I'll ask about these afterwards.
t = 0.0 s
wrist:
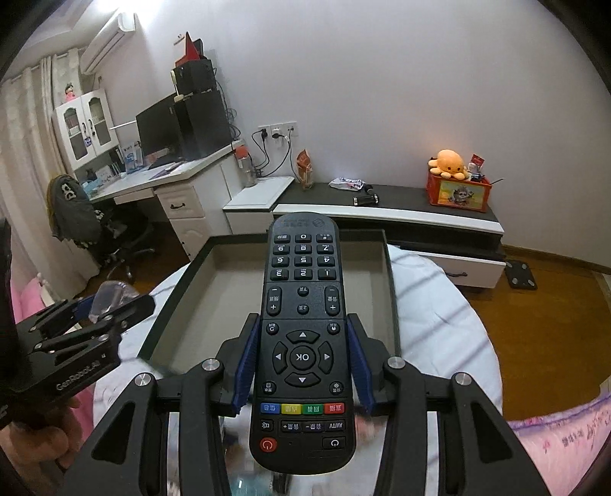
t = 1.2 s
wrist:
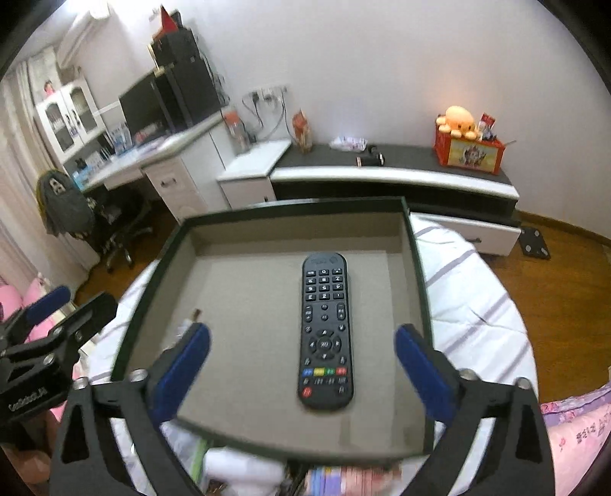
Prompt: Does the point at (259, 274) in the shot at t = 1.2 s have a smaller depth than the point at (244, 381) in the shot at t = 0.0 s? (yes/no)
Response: No

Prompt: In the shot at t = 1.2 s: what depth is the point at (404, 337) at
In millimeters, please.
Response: 95 mm

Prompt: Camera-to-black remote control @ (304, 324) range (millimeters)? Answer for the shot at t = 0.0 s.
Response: 108 mm

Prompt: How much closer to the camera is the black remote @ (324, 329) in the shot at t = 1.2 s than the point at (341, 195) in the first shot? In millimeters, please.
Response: 1006 mm

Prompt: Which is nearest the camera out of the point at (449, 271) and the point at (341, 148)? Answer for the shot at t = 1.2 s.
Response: The point at (449, 271)

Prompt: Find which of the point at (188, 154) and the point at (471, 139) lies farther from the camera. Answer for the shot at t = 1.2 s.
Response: The point at (188, 154)

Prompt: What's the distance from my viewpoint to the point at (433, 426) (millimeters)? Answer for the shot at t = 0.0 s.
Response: 160 mm

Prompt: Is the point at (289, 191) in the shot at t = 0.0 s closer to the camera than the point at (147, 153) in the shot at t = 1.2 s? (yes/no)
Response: No

